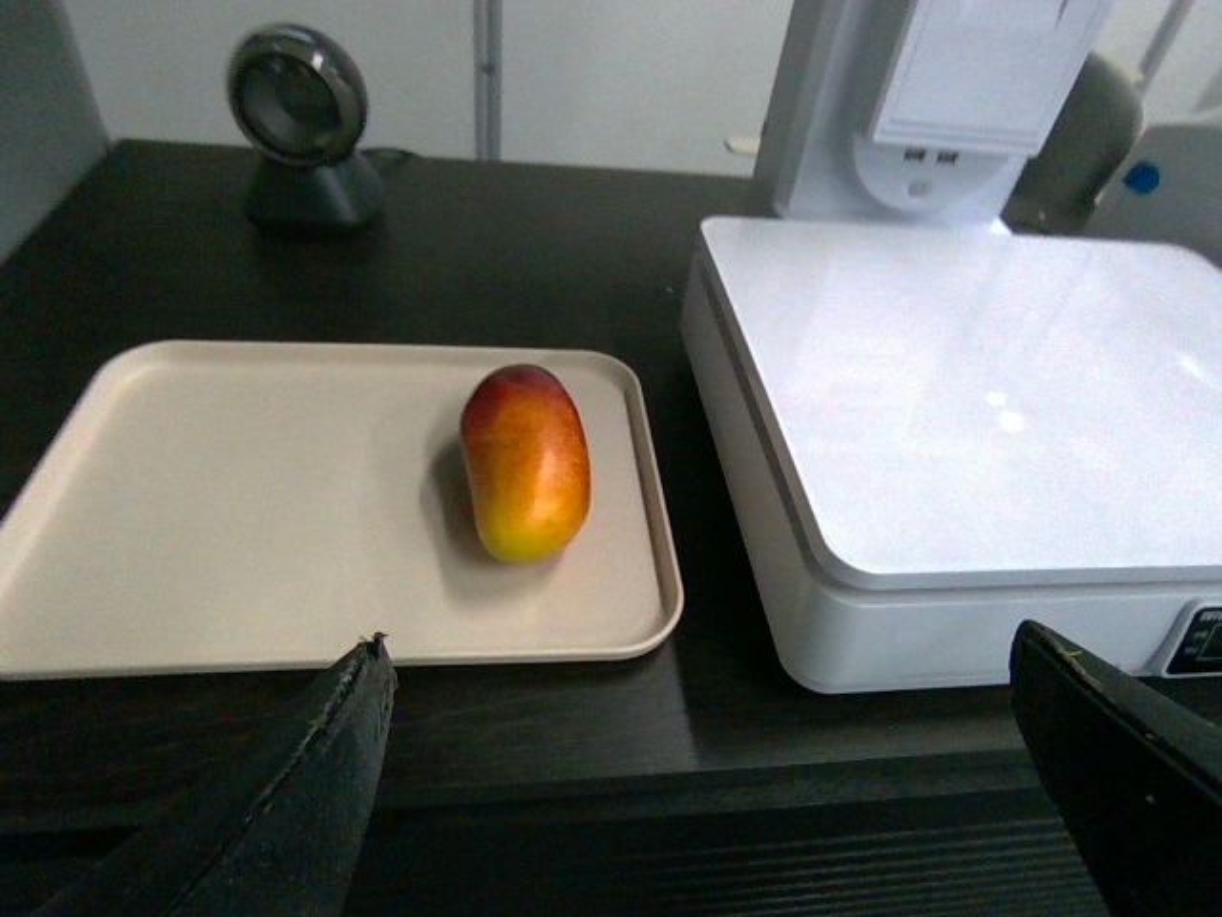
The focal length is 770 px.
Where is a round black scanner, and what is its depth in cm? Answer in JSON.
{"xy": [304, 125], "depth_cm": 54.4}
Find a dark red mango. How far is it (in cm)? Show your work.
Location: (524, 461)
Edges: (467, 474), (587, 450)
Apparent size = √((587 − 467)² + (474 − 450)²) = 122 px
True size ≈ 5.7 cm
Depth = focal length × true size / apparent size = 770 × 5.7 / 122 = 36.0 cm
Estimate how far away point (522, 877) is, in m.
0.338
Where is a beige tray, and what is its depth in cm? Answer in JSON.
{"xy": [228, 495], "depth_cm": 38.1}
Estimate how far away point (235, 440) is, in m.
0.410
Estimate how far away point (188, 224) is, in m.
0.570
